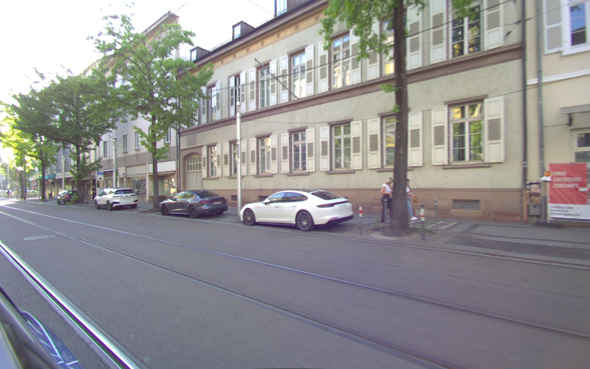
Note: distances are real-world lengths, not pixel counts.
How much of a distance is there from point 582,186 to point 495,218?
2.61 metres

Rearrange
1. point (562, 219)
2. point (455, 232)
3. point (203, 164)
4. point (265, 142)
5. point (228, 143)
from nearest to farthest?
point (455, 232) → point (562, 219) → point (265, 142) → point (228, 143) → point (203, 164)

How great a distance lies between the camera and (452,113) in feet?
41.1

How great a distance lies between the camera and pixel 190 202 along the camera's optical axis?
1580 cm

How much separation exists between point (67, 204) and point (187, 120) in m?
17.2

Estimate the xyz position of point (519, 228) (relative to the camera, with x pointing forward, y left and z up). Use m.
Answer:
(9.71, -7.24, -1.40)

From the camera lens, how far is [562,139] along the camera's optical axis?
10.1 m

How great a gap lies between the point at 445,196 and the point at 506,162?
7.85ft

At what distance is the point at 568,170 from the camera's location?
384 inches

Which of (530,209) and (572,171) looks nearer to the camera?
(572,171)

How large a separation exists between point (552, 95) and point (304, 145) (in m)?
12.7

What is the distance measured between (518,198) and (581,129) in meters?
2.74

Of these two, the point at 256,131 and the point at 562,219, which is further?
the point at 256,131

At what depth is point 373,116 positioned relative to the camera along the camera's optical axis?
14568 mm

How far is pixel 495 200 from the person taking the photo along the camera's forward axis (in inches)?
445

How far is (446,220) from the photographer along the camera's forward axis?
1200 centimetres

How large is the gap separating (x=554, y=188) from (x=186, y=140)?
23.8 meters

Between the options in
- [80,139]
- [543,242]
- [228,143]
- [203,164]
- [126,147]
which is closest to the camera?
[543,242]

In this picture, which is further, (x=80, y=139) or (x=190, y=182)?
(x=80, y=139)

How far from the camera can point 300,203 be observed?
10756mm

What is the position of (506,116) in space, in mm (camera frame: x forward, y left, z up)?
(11129, -7831, 2372)

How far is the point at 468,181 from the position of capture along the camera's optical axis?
11923 millimetres

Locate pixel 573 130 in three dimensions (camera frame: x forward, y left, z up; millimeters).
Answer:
(10017, -9265, 1686)
